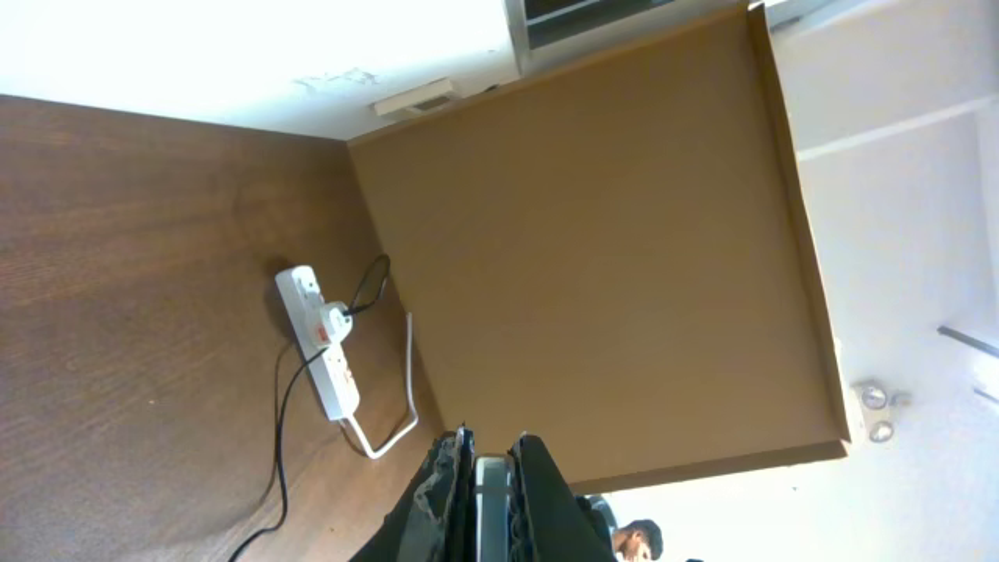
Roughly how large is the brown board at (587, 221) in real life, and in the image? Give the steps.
True size ≈ 83.3 cm
Endpoints: (555, 74), (646, 482)
Size in pixels = √((646 - 555)² + (482 - 74)²) = 418 px
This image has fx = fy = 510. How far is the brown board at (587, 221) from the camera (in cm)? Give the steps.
Distance from the camera = focal length × true size / size in pixels = 510 × 83.3 / 418 = 101.6 cm
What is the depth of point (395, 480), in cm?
80.2
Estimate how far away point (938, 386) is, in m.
2.552
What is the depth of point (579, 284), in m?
0.995
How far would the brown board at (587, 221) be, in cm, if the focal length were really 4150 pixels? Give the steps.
Distance from the camera = focal length × true size / size in pixels = 4150 × 83.3 / 418 = 827.0 cm
